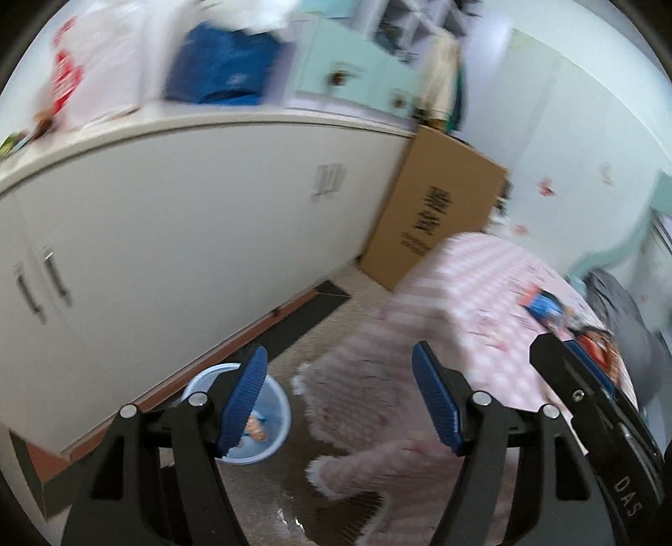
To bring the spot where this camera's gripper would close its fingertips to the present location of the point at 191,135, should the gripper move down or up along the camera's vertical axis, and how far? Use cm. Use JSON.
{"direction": "up", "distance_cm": 27.8}

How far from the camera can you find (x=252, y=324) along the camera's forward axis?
911 millimetres

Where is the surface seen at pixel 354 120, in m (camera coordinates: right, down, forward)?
(0.053, -0.510, 0.709)

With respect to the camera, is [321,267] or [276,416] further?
[321,267]

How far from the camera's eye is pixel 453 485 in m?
0.172

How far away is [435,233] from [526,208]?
2.854ft

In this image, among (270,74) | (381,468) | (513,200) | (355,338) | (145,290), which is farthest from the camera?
(513,200)

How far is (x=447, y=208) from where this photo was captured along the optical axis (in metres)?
1.023

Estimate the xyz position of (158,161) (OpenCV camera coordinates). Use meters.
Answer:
(-0.291, -0.193, 0.312)

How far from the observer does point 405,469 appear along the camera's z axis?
0.202m

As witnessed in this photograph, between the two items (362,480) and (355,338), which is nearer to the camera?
(362,480)

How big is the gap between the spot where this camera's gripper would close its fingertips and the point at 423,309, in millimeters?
161

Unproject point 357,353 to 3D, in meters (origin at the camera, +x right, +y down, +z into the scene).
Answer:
(0.027, 0.102, 0.355)

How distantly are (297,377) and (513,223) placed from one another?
1.658 m

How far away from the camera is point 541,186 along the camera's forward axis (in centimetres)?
120.0

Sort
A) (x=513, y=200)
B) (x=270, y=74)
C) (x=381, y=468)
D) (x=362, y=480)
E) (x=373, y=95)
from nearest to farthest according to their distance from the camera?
(x=381, y=468), (x=362, y=480), (x=270, y=74), (x=373, y=95), (x=513, y=200)

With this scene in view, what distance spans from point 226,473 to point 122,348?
18.04 inches

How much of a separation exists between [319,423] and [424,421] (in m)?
0.402

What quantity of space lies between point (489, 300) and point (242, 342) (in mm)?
857

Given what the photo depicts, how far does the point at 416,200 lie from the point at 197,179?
93.7 centimetres

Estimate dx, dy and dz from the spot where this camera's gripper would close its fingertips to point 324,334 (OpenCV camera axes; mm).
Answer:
(-54, 185, 921)

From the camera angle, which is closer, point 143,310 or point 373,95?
point 143,310

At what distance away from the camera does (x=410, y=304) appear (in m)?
0.288

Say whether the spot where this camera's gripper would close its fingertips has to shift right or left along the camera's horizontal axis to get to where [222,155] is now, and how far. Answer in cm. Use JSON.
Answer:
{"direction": "left", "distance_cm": 21.8}

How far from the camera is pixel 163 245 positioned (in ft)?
1.369

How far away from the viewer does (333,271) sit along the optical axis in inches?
49.33

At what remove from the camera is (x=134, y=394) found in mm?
525
